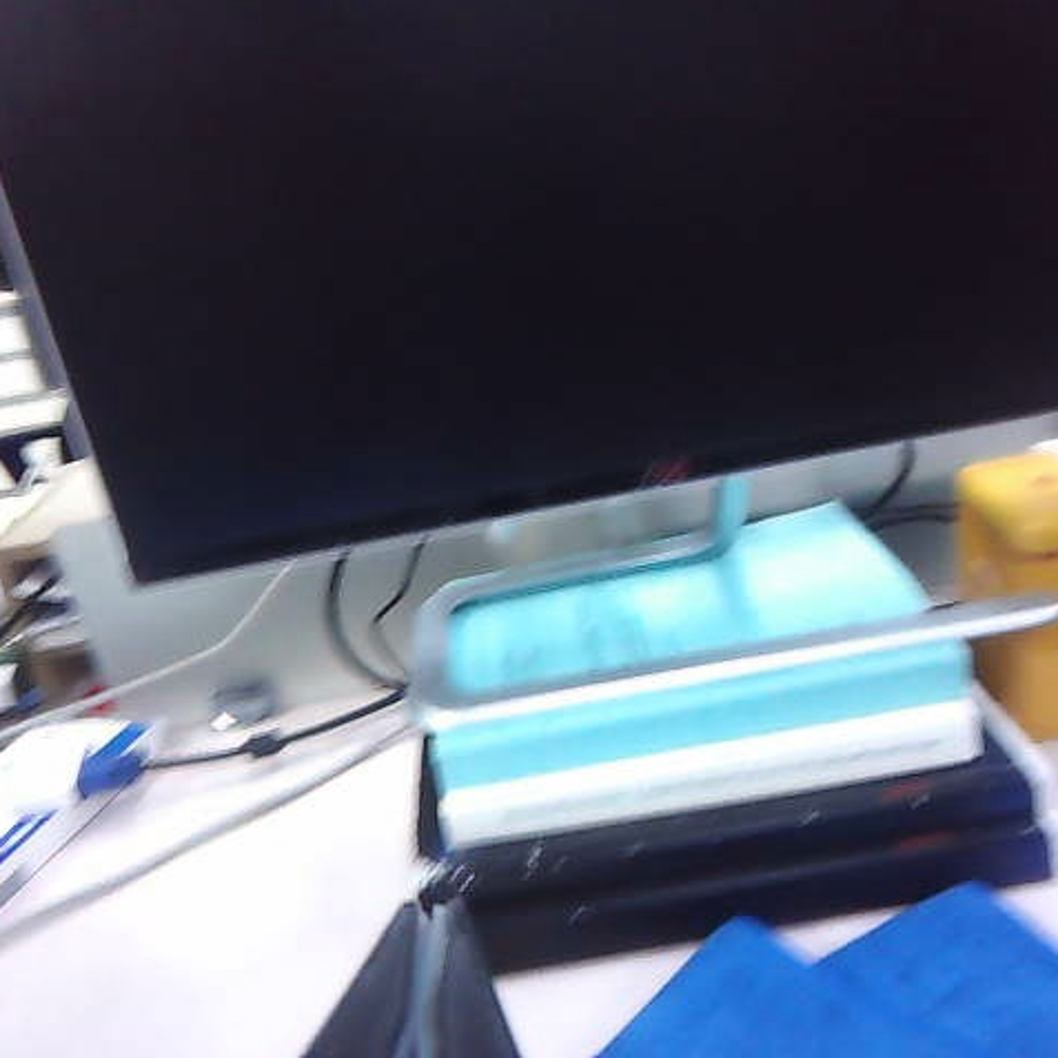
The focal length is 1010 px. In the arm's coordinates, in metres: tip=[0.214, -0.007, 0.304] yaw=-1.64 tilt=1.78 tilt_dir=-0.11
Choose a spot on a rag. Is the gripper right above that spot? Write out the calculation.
Rag: pixel (910, 988)
Where the gripper would land: below the image
Offset right in the image ≈ 0.111 m
Offset up in the image ≈ 0.258 m
Image right, in the arm's axes = (cos(yaw), sin(yaw)) = (cos(-1.64), sin(-1.64)) = (-0.069, -0.998)
Image up, in the arm's axes = (-sin(yaw), cos(yaw)) = (0.998, -0.069)
Move = offset right × image right + offset up × image up = 0.111 × (-0.069, -0.998) + 0.258 × (0.998, -0.069) = (0.250, -0.129) m
New position = tip + move = (0.214, -0.007) + (0.250, -0.129) = (0.464, -0.136) m
Length of the move = √(0.250² + (-0.129)²) = 0.281 m
Lined up (within 0.02 m)? 0.281 ≥ 0.02, so no
